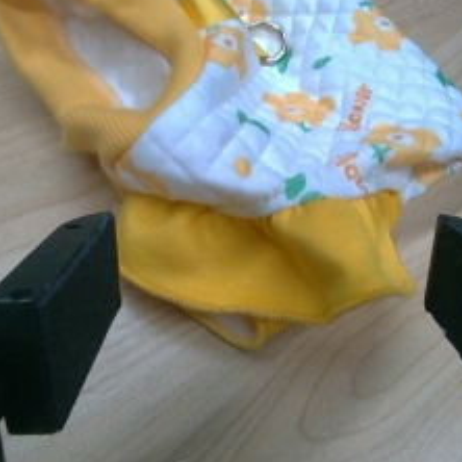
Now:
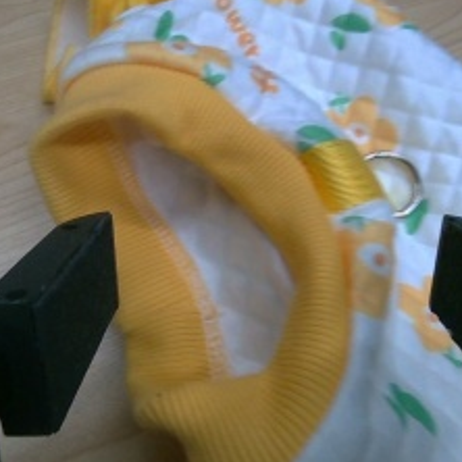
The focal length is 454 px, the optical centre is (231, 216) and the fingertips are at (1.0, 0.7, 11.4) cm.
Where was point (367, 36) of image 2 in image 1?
out of view
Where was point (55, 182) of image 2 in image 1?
[7, 30]
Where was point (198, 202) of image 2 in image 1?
[117, 54]
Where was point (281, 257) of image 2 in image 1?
[167, 59]
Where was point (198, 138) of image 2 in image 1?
out of view
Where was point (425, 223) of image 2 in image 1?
[290, 63]
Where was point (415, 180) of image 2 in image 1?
[282, 38]
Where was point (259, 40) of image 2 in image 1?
out of view
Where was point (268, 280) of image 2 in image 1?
[161, 80]
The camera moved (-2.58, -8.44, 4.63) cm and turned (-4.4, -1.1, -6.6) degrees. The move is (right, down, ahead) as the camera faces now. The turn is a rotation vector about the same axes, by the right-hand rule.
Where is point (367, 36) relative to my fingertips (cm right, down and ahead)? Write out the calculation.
Match in image 1: out of view, so can't triangulate
Depth: about 16.3 cm
Right of the camera = (x - centre x) * depth / focal length = (367 - 231) * 16.3 / 454 = 4.9 cm
Down from the camera = (y - centre y) * depth / focal length = (36 - 216) * 16.3 / 454 = -6.5 cm
Offset = (right, down, depth) - fingertips = (4.9, -6.5, 16.3) - (1.0, 0.7, 11.4) = (3.9, -7.2, 4.9) cm
Would closing now pinch that exact spot? no
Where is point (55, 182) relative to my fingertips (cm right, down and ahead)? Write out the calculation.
Match in image 1: (7, 30)
Lens distortion: small
Without the rotation = (7, 30) rotated by (4.4, 1.1, 6.6) degrees = (35, -35)
Shift in y = -35 - 182 = -217 px
Pixels from centre = -35 - 216 = -251 px
Depth = (focal length * move down - pixels from centre * move ahead) / shift = (454 * (-8.44) - (-251) * 4.63) / (-217) = (-3831.76 - (-1162.13)) / (-217) = -2669.63 / (-217) = 12.3 cm
Right of the camera = (x - centre x) * depth / focal length = (55 - 231) * 12.3 / 454 = -4.8 cm
Down from the camera = (y - centre y) * depth / focal length = (182 - 216) * 12.3 / 454 = -0.9 cm
Offset = (right, down, depth) - fingertips = (-4.8, -0.9, 12.3) - (1.0, 0.7, 11.4) = (-5.8, -1.6, 0.9) cm
Would closing now pinch that exact spot? no
